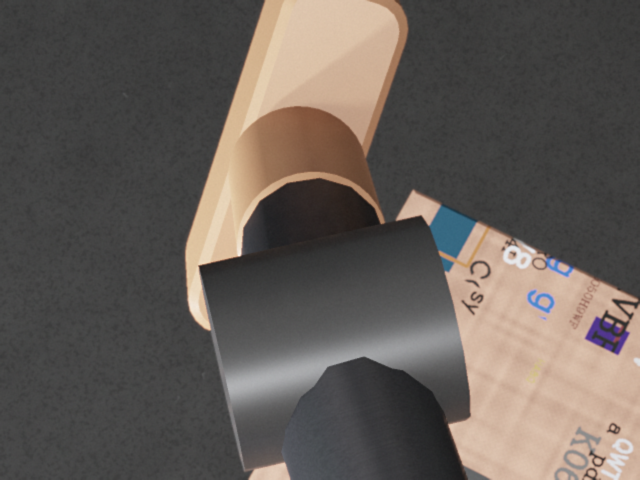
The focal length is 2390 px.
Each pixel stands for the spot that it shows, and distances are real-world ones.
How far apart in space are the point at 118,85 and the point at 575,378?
87.3 cm

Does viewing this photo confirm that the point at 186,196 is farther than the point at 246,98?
Yes

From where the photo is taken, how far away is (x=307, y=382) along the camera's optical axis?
0.566 metres

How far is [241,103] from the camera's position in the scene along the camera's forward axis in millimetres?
739

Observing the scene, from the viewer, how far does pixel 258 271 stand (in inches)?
22.71

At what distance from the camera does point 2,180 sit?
185.1 cm

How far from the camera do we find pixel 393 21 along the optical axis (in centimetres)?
71.0

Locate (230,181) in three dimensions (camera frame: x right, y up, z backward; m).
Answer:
(-0.026, 0.017, -0.705)

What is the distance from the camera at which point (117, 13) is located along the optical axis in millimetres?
1904

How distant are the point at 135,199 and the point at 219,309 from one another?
1.280m

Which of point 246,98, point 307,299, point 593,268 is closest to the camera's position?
point 307,299

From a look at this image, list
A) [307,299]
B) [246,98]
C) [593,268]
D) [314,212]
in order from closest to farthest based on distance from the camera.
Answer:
[307,299] → [314,212] → [246,98] → [593,268]

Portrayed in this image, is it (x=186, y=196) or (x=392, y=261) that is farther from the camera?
(x=186, y=196)

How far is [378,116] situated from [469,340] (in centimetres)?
37.1

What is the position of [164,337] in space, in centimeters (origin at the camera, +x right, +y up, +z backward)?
(-11.7, -7.3, -179.9)

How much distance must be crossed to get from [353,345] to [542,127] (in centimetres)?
130.8

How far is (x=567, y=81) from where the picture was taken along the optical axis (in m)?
1.875

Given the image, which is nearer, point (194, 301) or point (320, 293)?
point (320, 293)

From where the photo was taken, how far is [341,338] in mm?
566

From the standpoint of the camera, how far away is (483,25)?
1895 millimetres

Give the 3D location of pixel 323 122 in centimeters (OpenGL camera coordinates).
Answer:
(0.1, 3.4, -70.1)

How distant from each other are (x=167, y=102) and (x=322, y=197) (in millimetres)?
1248

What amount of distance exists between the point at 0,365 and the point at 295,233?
1.207 meters
